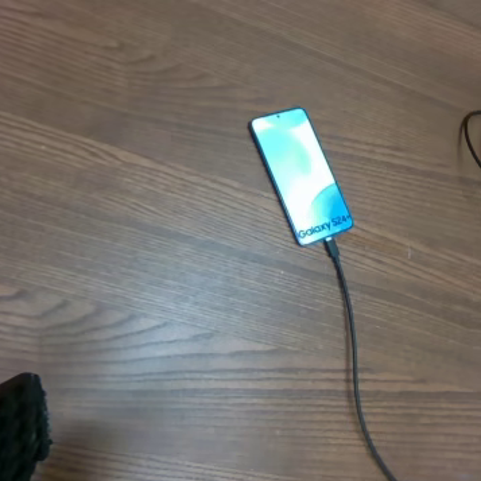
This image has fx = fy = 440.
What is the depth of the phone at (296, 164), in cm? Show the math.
True size ≈ 15.5 cm
Edges: (275, 113), (327, 236)
Apparent size = √((327 − 275)² + (236 − 113)²) = 134 px
Depth = focal length × true size / apparent size = 440 × 15.5 / 134 = 50.9 cm
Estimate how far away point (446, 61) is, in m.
0.629
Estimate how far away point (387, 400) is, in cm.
48.2
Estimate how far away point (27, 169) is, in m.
0.419
